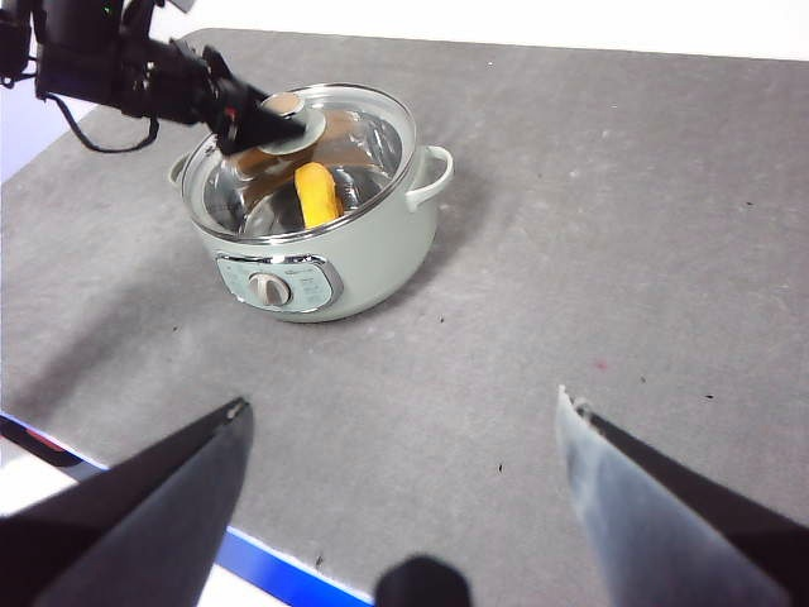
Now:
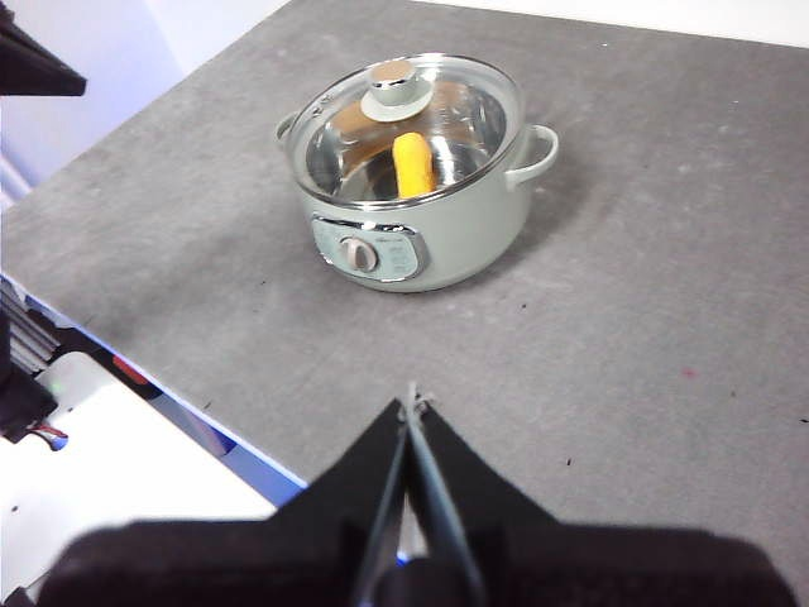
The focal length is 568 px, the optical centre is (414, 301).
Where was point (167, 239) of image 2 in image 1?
[66, 296]
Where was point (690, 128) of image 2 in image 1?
[576, 135]
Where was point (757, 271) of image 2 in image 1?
[650, 262]
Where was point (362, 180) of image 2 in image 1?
[267, 214]
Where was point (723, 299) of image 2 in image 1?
[623, 291]
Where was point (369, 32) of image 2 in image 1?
[262, 66]
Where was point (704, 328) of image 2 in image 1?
[609, 320]
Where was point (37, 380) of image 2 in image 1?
out of view
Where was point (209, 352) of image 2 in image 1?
[122, 409]
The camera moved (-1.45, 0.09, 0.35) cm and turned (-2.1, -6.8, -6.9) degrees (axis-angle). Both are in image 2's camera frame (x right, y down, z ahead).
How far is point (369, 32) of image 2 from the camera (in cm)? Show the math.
In image 1: (262, 66)
Lens distortion: small
Without the rotation = (262, 66) rotated by (2.1, 6.8, 6.9) degrees = (360, 34)
Shift in x = 360 - 369 = -9 px, too small to triangulate
Depth by eye: about 96.9 cm
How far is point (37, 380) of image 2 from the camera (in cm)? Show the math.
In image 1: out of view, so can't triangulate
Depth by eye: about 67.6 cm
